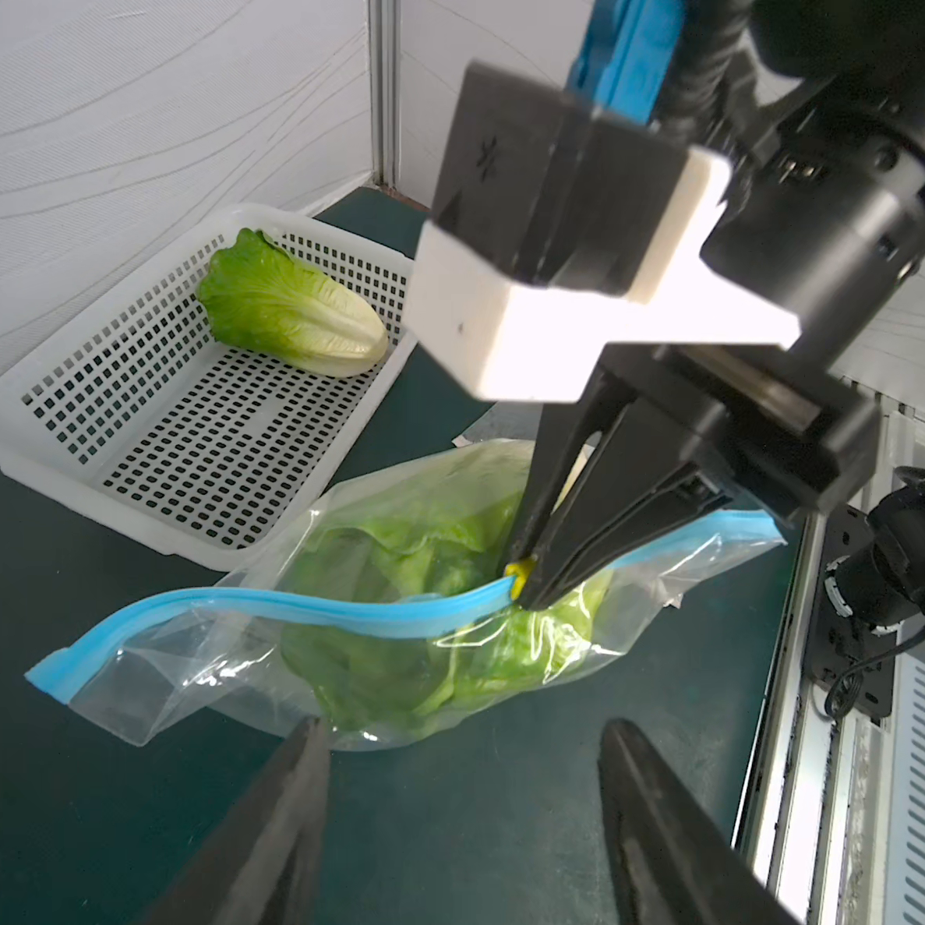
Q: What distance lies between the blue zip strip @ 426,618 and the tips of the gripper in m? A rough figure will do. Number only.
A: 0.06
